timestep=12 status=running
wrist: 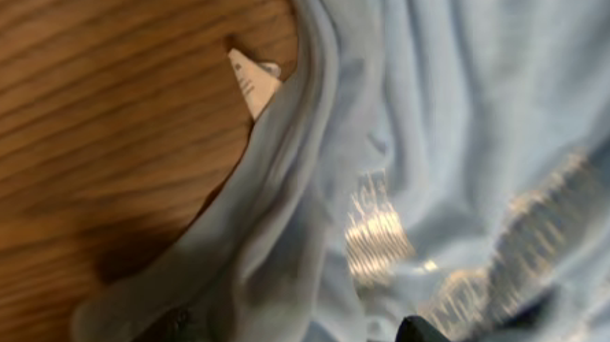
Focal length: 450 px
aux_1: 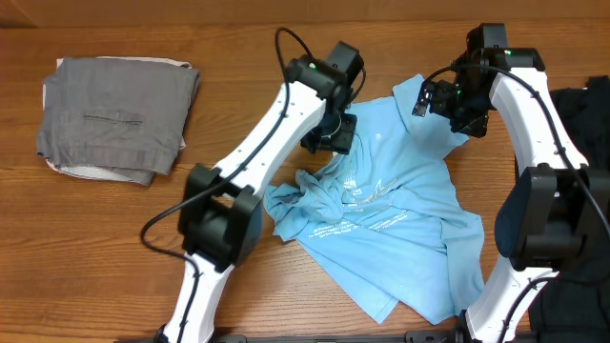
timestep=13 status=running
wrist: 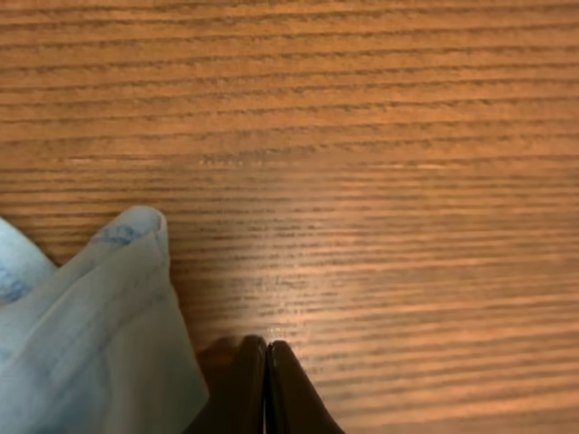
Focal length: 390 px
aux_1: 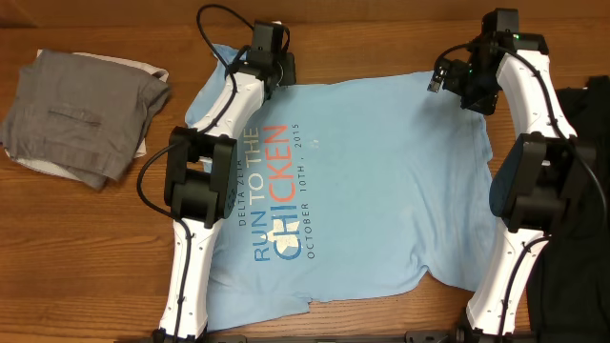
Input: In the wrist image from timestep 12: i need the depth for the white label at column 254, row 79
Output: 16.6 centimetres
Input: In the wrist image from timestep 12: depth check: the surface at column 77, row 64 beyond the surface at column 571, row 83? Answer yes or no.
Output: no
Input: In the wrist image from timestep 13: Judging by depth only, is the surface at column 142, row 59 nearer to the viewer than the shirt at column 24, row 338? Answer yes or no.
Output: no
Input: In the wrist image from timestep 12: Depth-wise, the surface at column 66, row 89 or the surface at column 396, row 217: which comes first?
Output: the surface at column 66, row 89
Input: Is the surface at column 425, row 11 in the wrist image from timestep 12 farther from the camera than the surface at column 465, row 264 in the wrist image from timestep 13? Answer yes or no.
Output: yes
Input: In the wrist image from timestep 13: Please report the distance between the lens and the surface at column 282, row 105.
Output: 12.9 centimetres
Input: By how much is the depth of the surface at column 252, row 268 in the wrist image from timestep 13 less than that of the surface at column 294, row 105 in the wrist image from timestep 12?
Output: 5.7 centimetres
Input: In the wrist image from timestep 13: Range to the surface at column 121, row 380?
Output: 10.2 centimetres
